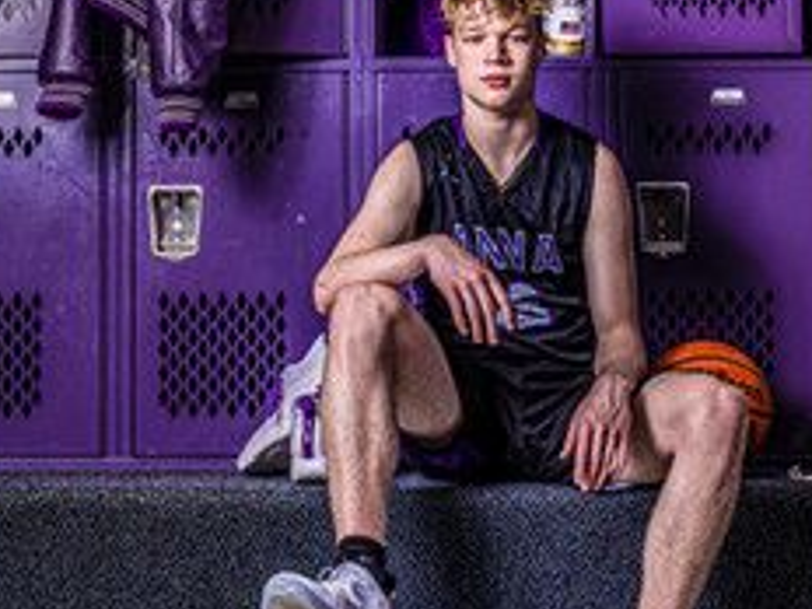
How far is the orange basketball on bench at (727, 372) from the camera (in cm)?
370.3
